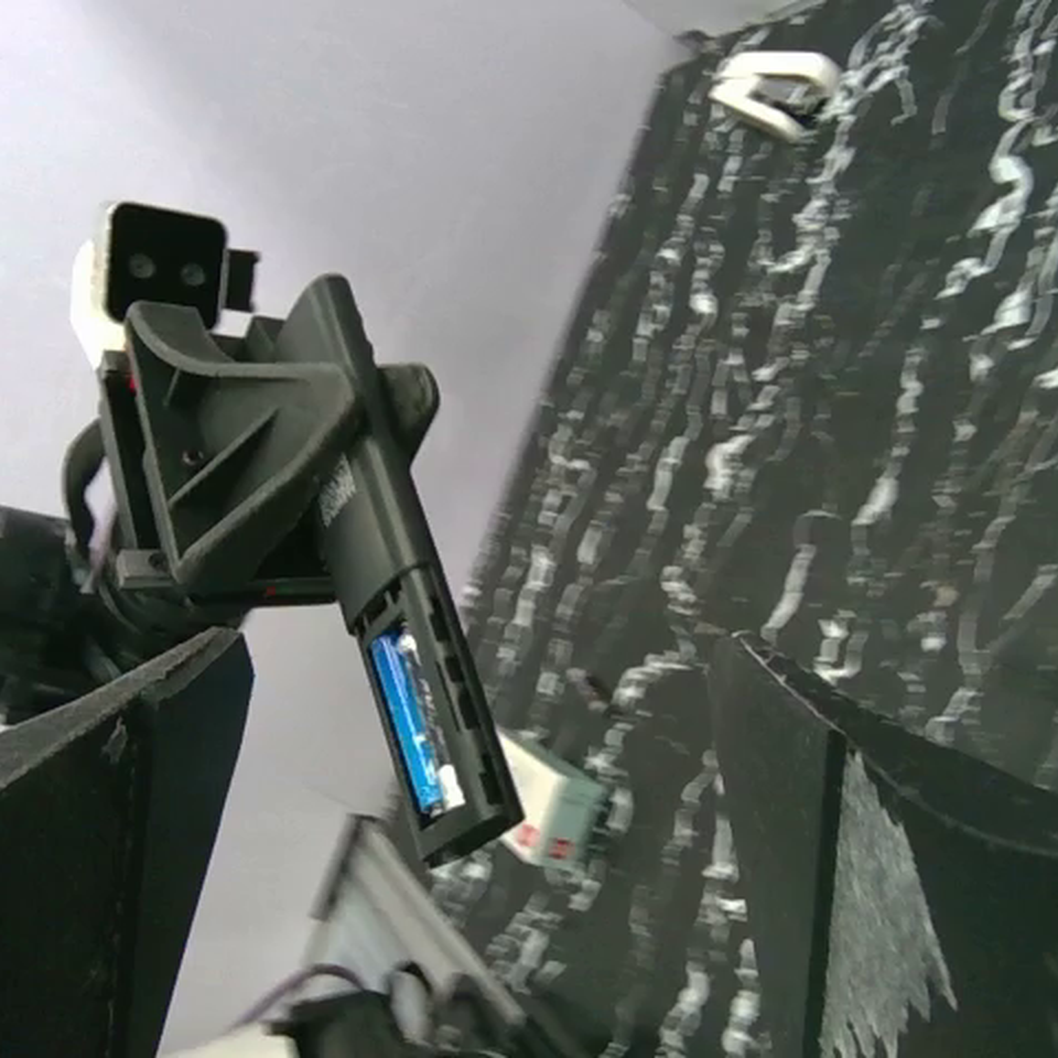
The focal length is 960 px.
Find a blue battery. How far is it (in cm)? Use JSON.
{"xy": [395, 673], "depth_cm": 22.0}
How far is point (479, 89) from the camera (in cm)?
77.2
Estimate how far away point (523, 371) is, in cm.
82.9
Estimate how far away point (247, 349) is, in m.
0.31
